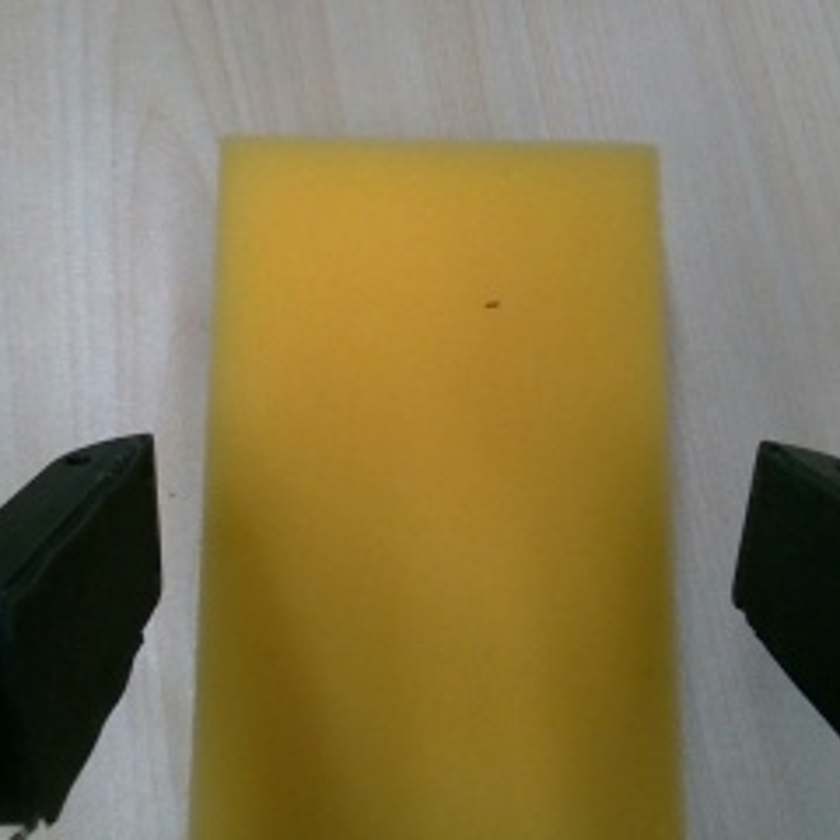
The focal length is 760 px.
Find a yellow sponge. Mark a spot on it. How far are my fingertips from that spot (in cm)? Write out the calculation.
Where the fingertips would meet: pixel (433, 463), depth ≈ 11.2 cm
Yellow sponge: pixel (439, 596), depth ≈ 11.1 cm
Ahead = object depth − fingertip depth = 11.1 − 11.2 = -0.1 cm
Right of the fingertips ≈ 0.1 cm
Down from the fingertips ≈ 1.9 cm
Straight-line distance = √(ahead² + right² + down²) = √((-0.1)² + 0.1² + 1.9²) = 1.9 cm
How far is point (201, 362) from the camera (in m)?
0.15
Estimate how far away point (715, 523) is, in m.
0.15
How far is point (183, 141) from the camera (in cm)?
15.6
